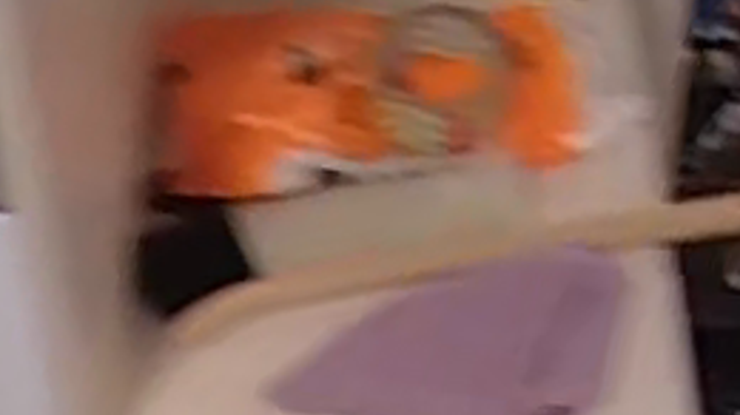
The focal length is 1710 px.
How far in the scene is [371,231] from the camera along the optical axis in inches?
40.01

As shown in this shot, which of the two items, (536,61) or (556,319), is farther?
(536,61)

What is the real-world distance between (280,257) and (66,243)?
0.528 ft

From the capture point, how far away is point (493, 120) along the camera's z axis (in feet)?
3.56

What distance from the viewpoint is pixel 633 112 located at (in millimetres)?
1119

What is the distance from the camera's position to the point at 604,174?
108.0cm

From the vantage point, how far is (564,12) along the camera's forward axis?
116.6 centimetres

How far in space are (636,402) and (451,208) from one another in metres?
0.17

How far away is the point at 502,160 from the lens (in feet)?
3.51

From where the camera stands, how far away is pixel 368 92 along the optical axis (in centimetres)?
108.5

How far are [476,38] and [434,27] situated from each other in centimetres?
3.2

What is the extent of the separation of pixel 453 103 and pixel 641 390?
0.777 feet

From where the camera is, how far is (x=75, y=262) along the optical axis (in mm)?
892

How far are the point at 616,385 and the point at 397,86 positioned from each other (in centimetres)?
25.3

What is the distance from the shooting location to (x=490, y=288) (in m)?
0.98

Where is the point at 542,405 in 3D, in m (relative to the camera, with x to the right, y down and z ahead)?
(0.093, 0.106, 0.934)

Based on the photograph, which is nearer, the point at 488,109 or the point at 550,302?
the point at 550,302

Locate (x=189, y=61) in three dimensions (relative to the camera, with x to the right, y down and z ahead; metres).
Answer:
(-0.118, -0.096, 1.113)

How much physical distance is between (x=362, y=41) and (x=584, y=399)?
30.0cm

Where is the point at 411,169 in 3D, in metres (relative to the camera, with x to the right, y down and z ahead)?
(0.025, -0.024, 1.052)
